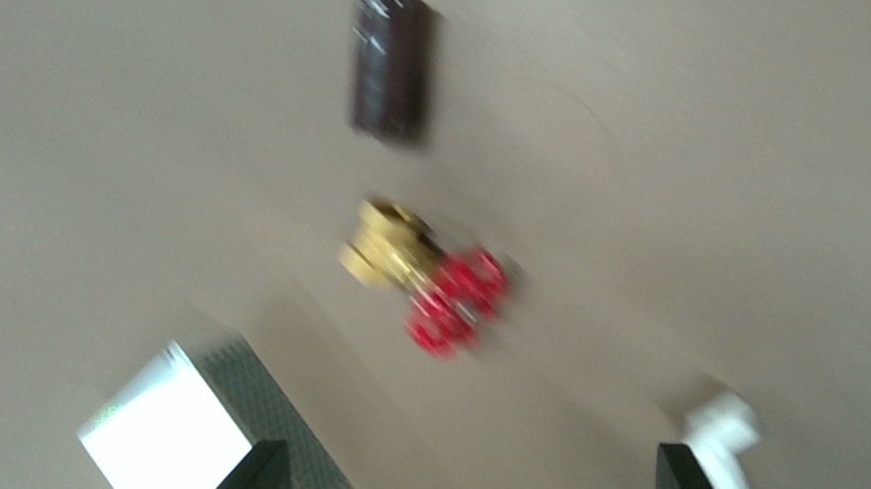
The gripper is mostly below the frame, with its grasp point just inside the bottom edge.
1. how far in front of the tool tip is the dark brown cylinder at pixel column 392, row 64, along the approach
About 4.7 inches, forward only.
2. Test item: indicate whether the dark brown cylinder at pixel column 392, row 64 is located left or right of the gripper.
I'm going with left.
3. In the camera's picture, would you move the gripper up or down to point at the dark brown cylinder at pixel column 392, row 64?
Looks like up.
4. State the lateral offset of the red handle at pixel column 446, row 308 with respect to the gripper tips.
0.7 inches left or so.
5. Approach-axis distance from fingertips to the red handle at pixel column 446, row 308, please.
3.9 inches in the pointing direction.
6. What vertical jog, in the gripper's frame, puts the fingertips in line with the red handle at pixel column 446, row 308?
It's 1.0 inches up.
